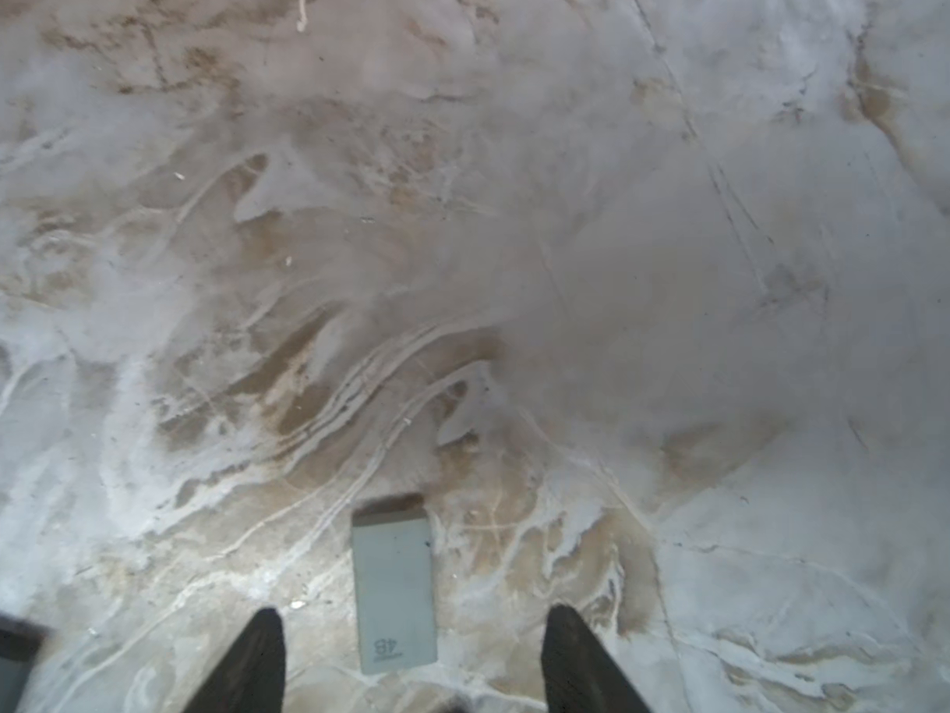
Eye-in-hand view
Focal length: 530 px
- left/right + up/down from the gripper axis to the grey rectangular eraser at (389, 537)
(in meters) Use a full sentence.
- The in-plane displacement from the gripper axis to the grey rectangular eraser at (389, 537) amounts to 0.010 m to the left and 0.038 m down.
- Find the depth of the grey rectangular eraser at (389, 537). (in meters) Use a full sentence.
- The camera is separated from the grey rectangular eraser at (389, 537) by 0.165 m.
